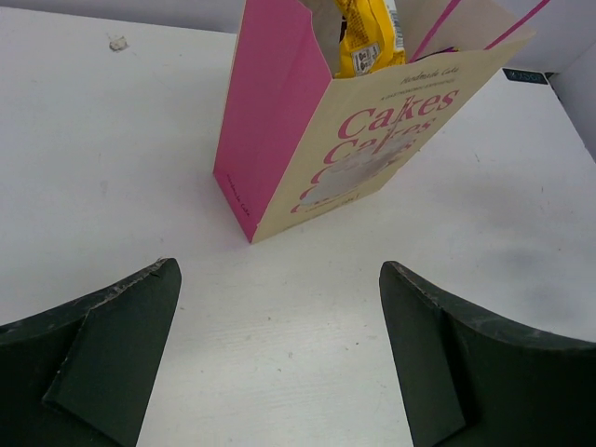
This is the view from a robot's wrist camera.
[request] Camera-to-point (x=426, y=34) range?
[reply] ~34.7 cm
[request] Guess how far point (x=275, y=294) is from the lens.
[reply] ~41.9 cm
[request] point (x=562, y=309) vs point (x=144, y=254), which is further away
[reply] Point (x=562, y=309)
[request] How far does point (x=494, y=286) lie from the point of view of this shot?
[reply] ~50.2 cm
